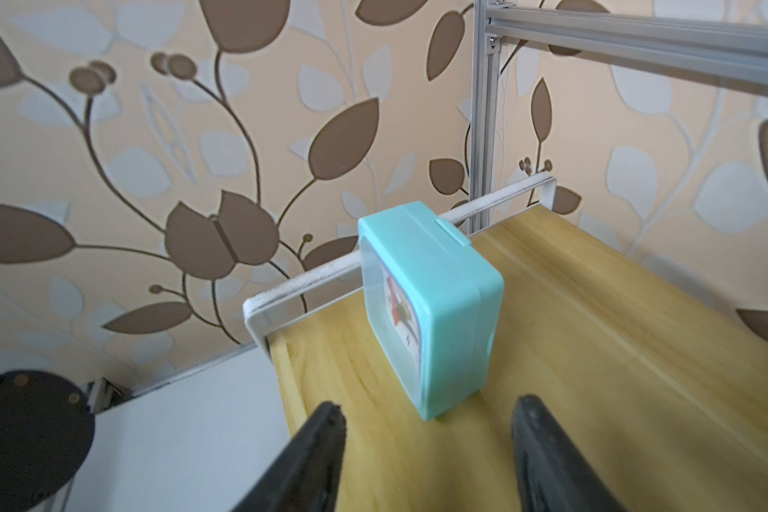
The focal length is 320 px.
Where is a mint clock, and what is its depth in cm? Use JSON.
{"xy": [433, 314], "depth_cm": 9.8}
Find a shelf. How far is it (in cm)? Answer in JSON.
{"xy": [600, 354], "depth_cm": 14.7}
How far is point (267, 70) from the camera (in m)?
0.416
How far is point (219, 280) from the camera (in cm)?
52.9
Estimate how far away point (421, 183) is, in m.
0.620
